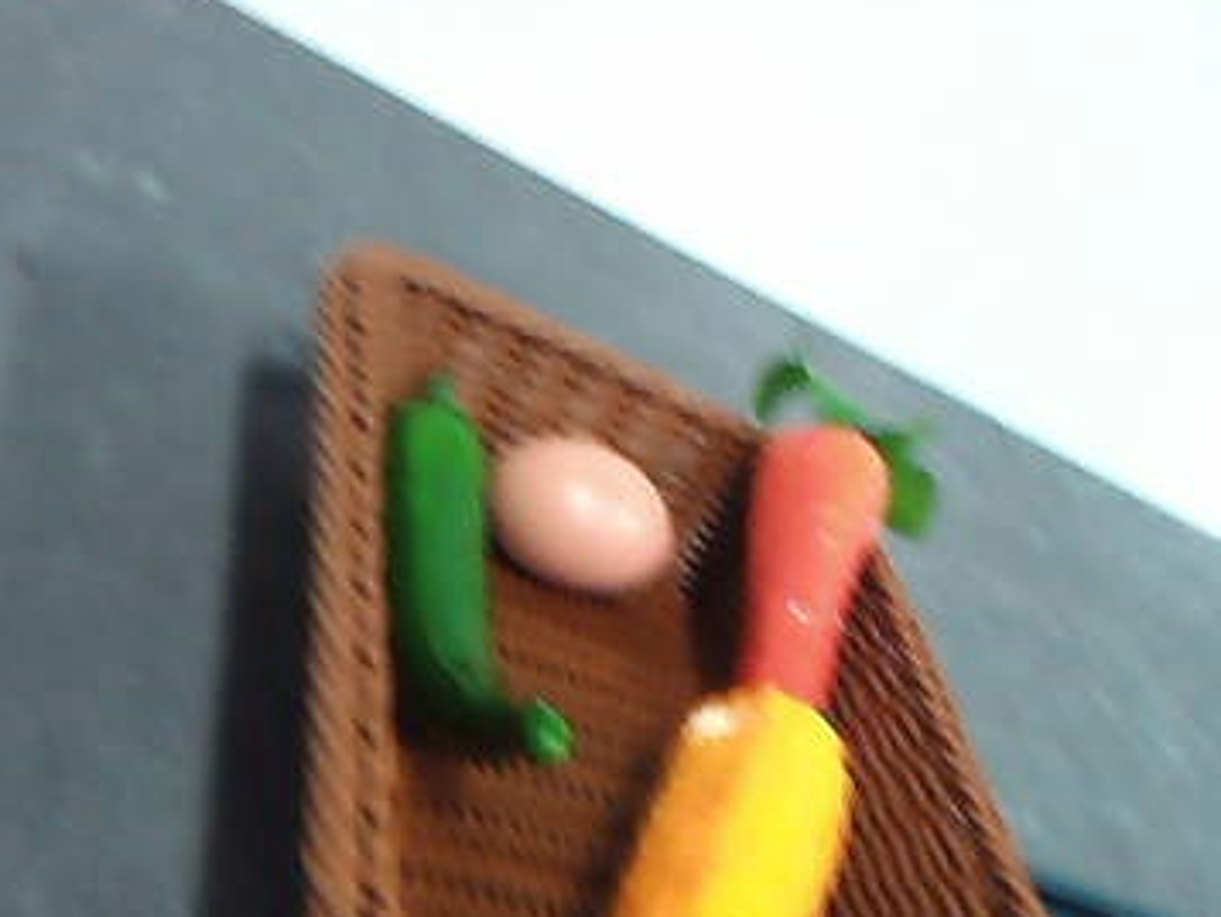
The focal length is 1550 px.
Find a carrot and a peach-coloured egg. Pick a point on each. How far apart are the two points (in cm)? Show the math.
Carrot: pixel (802, 552), depth ≈ 46.8 cm
Peach-coloured egg: pixel (586, 518), depth ≈ 44.9 cm
Difference across the image ≈ 6.4 cm
Depth difference = 46.8 - 44.9 = 1.9 cm
Distance = sqrt(difference across the image^2 + depth difference^2) = sqrt(6.4^2 + 1.9^2) = 6.7 cm
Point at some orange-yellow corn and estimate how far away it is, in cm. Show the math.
Pixel: (733, 846)
Opposite edges: (635, 846), (823, 909)
Size in pixels = sqrt((823 - 635)^2 + (909 - 846)^2) = 198 px
Physical size ≈ 4.6 cm
Distance from the camera = focal length * physical size / size in pixels = 1550 * 4.6 / 198 = 36.0 cm
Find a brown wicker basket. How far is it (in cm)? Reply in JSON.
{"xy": [377, 915], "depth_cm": 25.9}
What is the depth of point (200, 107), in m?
0.595
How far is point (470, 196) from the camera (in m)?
0.692
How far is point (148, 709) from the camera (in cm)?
35.4
